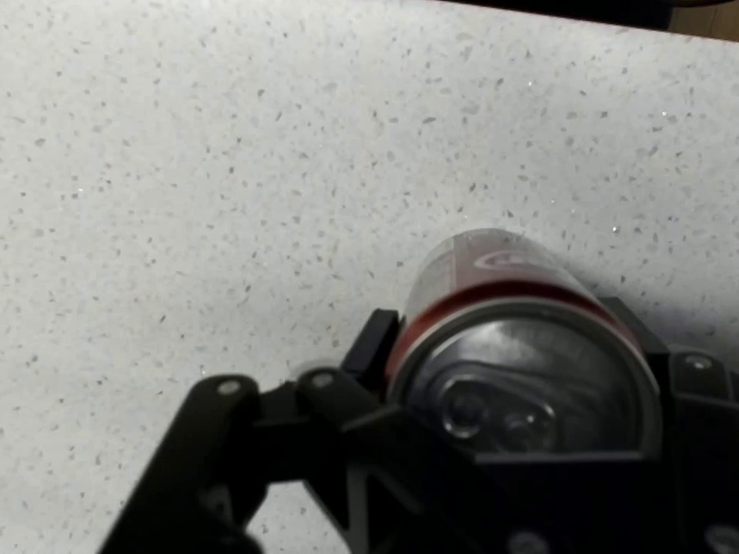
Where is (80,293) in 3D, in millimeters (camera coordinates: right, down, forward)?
(-118, 7, 234)

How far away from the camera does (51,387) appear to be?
243mm

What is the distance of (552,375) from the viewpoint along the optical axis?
4.54 inches

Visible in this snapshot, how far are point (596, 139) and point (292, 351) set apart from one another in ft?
0.446

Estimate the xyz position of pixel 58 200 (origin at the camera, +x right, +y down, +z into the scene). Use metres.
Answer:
(-0.124, -0.031, 0.229)

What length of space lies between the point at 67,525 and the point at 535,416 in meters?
0.228

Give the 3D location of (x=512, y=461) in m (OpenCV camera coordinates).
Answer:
(0.025, 0.032, 0.097)

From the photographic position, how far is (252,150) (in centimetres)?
21.2

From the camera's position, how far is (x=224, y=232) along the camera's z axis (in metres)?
0.220

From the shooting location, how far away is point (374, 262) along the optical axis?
0.211 metres

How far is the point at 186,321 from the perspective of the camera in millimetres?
228

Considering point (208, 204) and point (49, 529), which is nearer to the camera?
point (208, 204)

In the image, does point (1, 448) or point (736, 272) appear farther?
point (1, 448)

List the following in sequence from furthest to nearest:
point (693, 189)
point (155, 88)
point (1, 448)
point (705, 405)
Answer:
1. point (1, 448)
2. point (155, 88)
3. point (693, 189)
4. point (705, 405)

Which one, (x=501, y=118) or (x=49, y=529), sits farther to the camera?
(x=49, y=529)

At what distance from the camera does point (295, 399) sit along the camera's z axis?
0.119 metres

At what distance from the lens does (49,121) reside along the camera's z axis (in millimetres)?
224

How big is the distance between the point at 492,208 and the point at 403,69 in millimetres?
58

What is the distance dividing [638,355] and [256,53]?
0.164m

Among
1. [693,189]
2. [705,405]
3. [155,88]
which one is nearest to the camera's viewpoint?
[705,405]

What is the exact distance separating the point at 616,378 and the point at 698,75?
12.5cm

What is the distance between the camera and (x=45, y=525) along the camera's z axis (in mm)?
253

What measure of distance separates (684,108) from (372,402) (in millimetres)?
152
